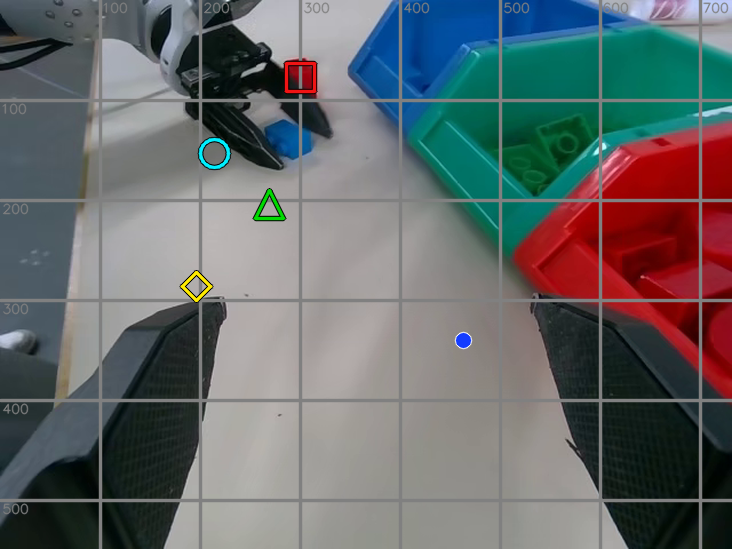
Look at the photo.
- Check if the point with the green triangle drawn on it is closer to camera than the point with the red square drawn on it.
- yes
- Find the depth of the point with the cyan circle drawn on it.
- approximately 33.7 cm
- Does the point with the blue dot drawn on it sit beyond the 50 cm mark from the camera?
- no
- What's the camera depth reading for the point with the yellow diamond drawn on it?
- approximately 24.5 cm
